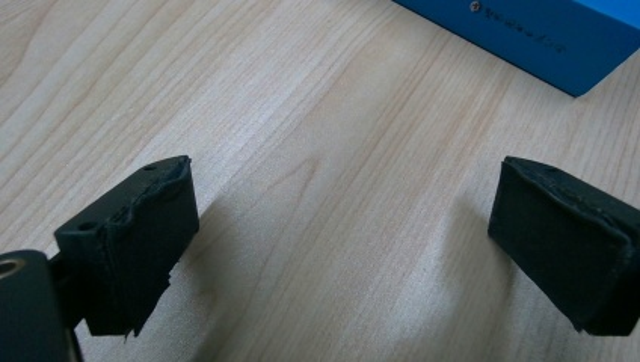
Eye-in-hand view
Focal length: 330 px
Taking depth into account, point (476, 23) and point (343, 300) are one hundred eight millimetres apart.
Taking depth into account, point (332, 199) and point (206, 110) are fifty-four millimetres apart.
Taking depth into account, point (542, 202) and point (209, 272) are eighty-five millimetres apart.
Looking through the camera, point (542, 202) is about seventy millimetres away.
The range from the camera to point (209, 272) is ninety-two millimetres.
The depth of point (476, 23) is one hundred nineteen millimetres.
